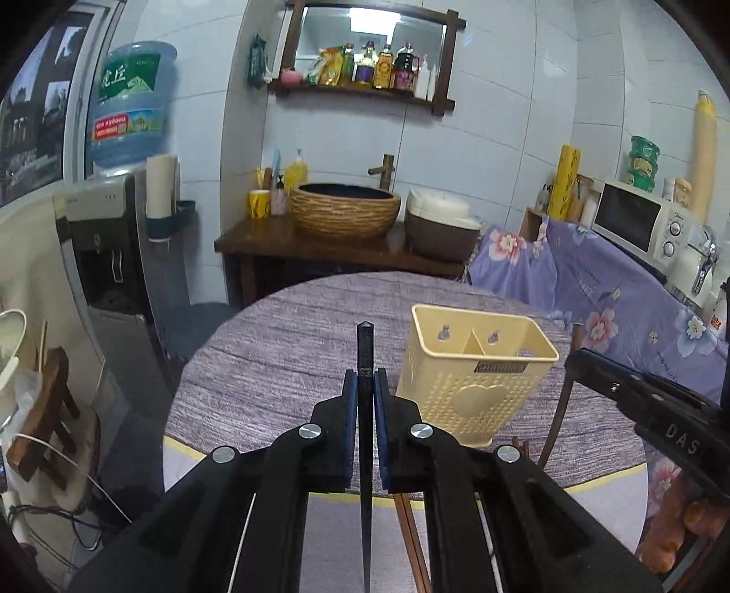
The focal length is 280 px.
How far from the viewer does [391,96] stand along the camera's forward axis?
2.812 ft

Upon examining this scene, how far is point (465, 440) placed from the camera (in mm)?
281

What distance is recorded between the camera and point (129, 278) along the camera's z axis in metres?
0.578

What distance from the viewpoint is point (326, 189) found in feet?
3.293

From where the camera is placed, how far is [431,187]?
1.130m

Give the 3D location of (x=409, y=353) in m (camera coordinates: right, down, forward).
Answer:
(0.040, 0.044, 0.254)

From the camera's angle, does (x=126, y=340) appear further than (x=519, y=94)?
No

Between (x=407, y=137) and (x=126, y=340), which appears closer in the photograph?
(x=126, y=340)

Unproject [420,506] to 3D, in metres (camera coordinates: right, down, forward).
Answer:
(0.055, 0.200, 0.224)

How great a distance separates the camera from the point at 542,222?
100.1 cm

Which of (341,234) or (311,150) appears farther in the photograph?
(311,150)

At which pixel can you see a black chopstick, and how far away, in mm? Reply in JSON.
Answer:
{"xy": [365, 456], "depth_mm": 120}

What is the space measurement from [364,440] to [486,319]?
19.9 centimetres

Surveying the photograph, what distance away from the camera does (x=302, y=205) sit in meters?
0.790

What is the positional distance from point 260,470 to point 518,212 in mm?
1459

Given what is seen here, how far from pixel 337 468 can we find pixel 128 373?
1.116 metres

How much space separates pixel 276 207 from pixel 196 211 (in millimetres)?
334

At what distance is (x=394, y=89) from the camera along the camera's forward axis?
0.822 m

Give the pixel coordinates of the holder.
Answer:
(538, 351)
